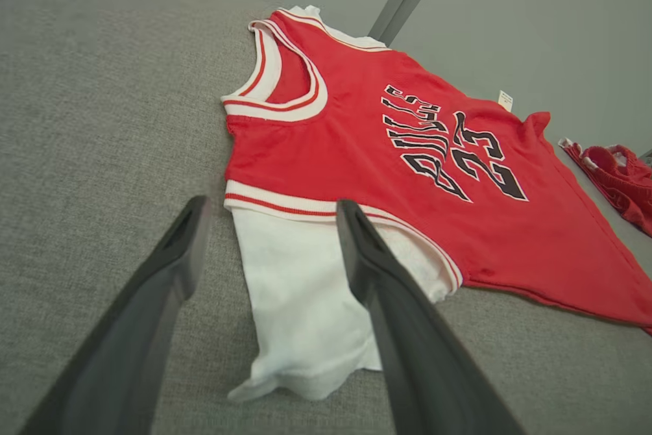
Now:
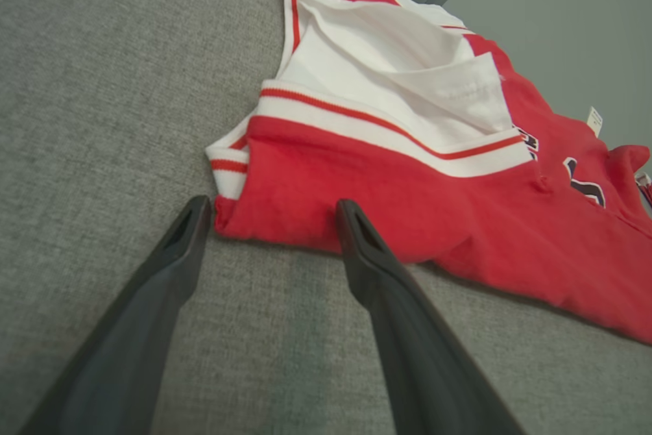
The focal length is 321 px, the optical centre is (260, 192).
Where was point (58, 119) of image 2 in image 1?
[153, 88]
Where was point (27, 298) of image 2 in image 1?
[152, 146]
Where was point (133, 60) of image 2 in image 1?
[181, 67]
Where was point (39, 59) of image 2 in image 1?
[141, 67]
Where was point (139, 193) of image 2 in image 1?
[191, 115]
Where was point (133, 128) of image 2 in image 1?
[186, 92]
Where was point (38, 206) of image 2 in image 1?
[152, 117]
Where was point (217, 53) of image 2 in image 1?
[221, 64]
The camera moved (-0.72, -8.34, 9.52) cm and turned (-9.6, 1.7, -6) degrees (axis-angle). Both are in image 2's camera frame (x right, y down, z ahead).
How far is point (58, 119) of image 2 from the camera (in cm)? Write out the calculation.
Same point in image 1: (153, 88)
Lens distortion: small
Without the rotation = (153, 88) rotated by (9.6, -1.7, 6) degrees = (149, 11)
Disparity in y = 11 - 119 = -108 px
Pixels from centre = 11 - 192 = -181 px
Depth = (focal length * move down - pixels from centre * move ahead) / disparity = (321 * (-8.34) - (-181) * 9.52) / (-108) = (-2677.14 - (-1723.12)) / (-108) = -954.02 / (-108) = 8.8 cm
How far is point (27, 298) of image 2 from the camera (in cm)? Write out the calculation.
Same point in image 1: (152, 146)
Lens distortion: small
Without the rotation = (152, 146) rotated by (9.6, -1.7, 6) degrees = (145, 76)
Disparity in y = 76 - 298 = -222 px
Pixels from centre = 76 - 192 = -116 px
Depth = (focal length * move down - pixels from centre * move ahead) / disparity = (321 * (-8.34) - (-116) * 9.52) / (-222) = (-2677.14 - (-1104.32)) / (-222) = -1572.82 / (-222) = 7.1 cm
